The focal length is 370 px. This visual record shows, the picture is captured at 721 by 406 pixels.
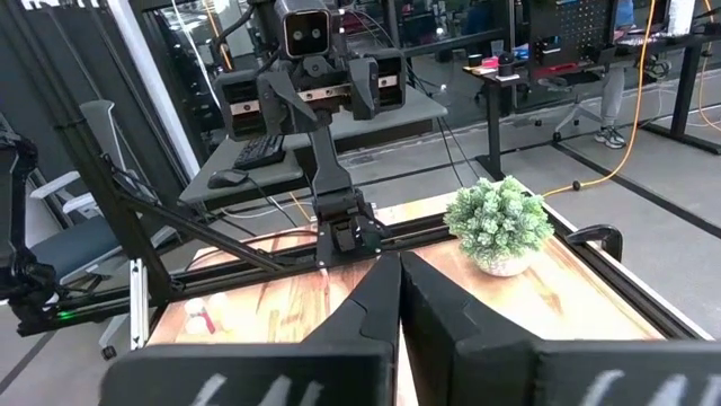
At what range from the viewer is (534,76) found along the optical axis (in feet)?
7.016

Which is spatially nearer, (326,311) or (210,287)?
(326,311)

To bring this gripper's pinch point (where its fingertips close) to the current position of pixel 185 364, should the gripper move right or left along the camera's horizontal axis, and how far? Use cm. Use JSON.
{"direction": "left", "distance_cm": 2.8}

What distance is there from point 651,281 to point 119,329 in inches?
101.55

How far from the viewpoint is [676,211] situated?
200.2 cm

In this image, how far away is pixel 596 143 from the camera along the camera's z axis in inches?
116.22

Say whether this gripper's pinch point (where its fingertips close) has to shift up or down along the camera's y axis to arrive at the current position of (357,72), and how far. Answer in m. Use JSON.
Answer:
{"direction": "up", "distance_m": 0.139}

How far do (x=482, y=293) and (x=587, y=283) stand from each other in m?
0.149

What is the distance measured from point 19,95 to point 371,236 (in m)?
2.745

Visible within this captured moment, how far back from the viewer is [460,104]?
12.119 ft

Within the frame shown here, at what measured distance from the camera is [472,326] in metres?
0.062

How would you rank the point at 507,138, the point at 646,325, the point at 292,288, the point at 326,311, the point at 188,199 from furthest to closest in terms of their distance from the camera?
the point at 507,138
the point at 188,199
the point at 292,288
the point at 326,311
the point at 646,325

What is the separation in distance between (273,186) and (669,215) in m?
2.149

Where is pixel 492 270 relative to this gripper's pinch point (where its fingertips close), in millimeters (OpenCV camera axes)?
(181, 85, 449)

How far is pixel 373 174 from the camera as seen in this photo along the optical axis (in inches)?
125.95

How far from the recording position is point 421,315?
7.5cm

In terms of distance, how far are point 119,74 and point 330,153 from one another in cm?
296.2

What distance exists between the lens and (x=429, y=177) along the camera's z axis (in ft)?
9.671

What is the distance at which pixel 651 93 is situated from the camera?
328.7cm

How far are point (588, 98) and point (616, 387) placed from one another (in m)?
4.211

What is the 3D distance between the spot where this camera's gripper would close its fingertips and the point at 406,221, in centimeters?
64.6

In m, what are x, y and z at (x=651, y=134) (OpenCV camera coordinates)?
(2.279, -0.544, 2.901)

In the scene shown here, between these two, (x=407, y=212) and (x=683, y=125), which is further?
(x=683, y=125)

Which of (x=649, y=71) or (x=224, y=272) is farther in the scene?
(x=649, y=71)

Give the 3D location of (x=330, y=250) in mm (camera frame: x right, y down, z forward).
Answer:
(-71, 91, 688)

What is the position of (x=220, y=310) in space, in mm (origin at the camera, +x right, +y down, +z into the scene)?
(-252, 184, 618)

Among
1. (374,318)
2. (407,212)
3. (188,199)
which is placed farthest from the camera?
(188,199)
